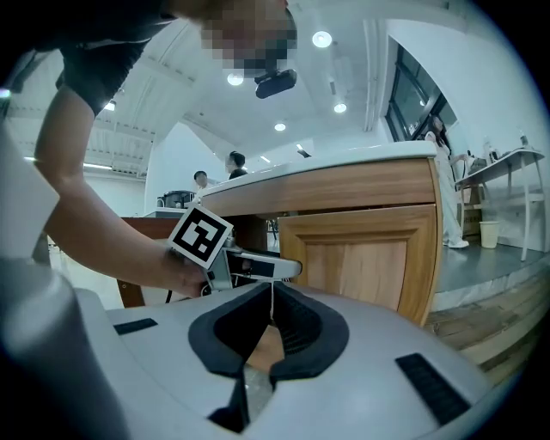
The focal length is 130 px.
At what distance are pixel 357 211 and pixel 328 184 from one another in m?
0.07

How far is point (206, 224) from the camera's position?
0.496 ft

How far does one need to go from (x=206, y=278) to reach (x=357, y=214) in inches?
9.48

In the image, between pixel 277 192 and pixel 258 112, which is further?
pixel 258 112

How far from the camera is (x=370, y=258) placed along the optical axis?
0.17m

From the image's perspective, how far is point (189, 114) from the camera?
14.765 ft

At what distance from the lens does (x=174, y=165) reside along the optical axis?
271.5 centimetres

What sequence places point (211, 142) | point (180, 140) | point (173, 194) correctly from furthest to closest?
1. point (211, 142)
2. point (180, 140)
3. point (173, 194)

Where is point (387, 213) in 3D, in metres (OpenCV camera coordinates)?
(0.172, -0.001, 0.160)

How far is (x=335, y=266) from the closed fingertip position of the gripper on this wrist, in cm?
15.2

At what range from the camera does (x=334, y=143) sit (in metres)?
5.75

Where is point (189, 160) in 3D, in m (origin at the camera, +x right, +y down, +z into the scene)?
(-2.511, -1.587, 3.236)

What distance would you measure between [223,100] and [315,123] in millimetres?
4381

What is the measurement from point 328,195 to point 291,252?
122 mm

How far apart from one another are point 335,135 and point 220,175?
5.91 metres

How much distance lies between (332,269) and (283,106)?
6466 millimetres

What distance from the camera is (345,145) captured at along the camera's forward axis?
5531mm

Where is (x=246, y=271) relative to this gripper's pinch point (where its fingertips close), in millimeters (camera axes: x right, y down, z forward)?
(-36, 34, 77)

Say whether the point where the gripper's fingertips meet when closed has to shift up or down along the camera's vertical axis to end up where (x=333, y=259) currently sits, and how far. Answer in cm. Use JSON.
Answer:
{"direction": "down", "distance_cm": 2.6}

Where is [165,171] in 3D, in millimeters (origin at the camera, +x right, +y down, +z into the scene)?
(-2603, -1016, 2445)

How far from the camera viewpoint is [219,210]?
34.3 centimetres

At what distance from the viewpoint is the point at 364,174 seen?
17.8 cm

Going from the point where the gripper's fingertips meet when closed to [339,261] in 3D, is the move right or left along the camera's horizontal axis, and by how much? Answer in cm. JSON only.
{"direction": "right", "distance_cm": 11.7}

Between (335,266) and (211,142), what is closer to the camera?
(335,266)

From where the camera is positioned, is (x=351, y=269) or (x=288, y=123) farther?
(x=288, y=123)

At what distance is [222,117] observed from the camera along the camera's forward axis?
5.02 meters

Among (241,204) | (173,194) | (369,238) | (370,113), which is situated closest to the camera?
(369,238)
